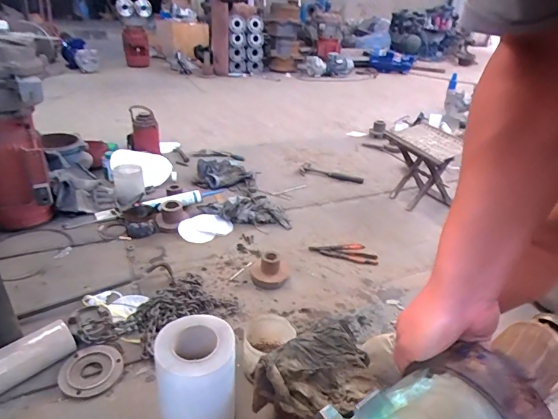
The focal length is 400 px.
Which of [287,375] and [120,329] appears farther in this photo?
[120,329]

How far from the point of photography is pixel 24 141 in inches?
56.15

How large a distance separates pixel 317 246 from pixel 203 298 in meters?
0.499

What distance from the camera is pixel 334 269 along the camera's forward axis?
137.2cm

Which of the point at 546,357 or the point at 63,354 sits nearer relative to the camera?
the point at 546,357

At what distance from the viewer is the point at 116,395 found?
89.4cm

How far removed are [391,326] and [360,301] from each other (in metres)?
0.145

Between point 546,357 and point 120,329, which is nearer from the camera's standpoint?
point 546,357

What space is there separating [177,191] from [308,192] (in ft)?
2.026

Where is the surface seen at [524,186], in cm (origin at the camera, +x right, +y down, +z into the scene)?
(22.1, -2.0, 35.9)

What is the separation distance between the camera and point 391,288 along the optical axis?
1.286 metres

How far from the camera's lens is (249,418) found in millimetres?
846

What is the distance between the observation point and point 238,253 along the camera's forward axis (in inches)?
56.08

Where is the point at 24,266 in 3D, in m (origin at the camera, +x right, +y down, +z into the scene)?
(-0.840, 0.188, 1.314)

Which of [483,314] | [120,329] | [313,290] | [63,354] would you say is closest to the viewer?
[483,314]

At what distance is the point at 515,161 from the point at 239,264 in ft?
3.588

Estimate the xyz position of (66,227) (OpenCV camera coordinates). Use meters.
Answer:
(-0.823, 0.068, 1.543)

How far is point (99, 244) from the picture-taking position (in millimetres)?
1457

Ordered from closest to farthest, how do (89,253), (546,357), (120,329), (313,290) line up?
(546,357), (120,329), (313,290), (89,253)

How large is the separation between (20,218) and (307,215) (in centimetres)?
109.5

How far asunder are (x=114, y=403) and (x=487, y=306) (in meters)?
0.813

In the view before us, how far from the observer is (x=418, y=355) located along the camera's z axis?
40.4 cm

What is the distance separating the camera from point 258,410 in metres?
0.820
